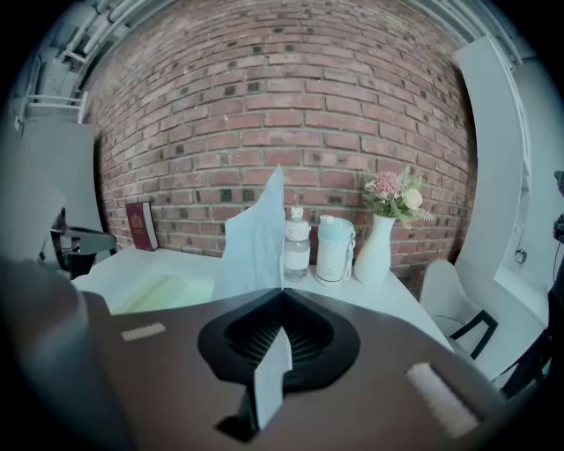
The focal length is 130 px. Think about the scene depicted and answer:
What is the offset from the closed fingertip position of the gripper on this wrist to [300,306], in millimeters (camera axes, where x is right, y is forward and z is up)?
(17, -26, -3)

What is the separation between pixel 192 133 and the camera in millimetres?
344

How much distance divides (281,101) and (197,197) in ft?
1.348

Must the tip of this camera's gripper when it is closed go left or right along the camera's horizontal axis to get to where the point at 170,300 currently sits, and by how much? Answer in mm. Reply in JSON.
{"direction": "left", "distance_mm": 292}

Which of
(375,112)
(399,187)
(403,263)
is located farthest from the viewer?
(403,263)

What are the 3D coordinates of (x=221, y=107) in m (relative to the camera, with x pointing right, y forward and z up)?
(-0.200, 0.318, 0.365)

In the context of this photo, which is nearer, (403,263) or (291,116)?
(291,116)

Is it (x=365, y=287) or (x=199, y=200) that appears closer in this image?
(x=365, y=287)

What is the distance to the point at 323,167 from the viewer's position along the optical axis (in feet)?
1.207

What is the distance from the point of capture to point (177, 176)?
0.391 metres

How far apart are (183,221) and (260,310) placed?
529mm

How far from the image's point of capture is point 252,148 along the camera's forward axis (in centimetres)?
35.9

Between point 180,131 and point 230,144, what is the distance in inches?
8.53

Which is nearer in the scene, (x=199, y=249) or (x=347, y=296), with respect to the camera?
(x=347, y=296)

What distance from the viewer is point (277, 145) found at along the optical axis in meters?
0.355

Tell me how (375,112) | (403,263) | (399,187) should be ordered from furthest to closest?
(403,263) → (375,112) → (399,187)

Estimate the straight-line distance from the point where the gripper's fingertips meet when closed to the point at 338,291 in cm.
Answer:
28.9

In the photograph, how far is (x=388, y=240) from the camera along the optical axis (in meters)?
0.293

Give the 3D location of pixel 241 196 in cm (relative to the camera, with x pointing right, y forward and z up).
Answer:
(-14.0, 40.6, 8.4)

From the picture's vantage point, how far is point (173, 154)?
36.5 cm

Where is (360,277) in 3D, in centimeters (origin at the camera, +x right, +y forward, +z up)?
(21.5, 33.4, -15.6)

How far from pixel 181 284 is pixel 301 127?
582mm

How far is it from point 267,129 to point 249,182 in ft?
0.556

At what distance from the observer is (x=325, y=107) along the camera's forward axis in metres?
0.309

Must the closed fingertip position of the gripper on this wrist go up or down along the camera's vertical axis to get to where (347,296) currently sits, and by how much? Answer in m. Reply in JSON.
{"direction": "down", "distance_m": 0.135}

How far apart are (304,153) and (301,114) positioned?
119 mm

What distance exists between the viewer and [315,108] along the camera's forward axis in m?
0.313
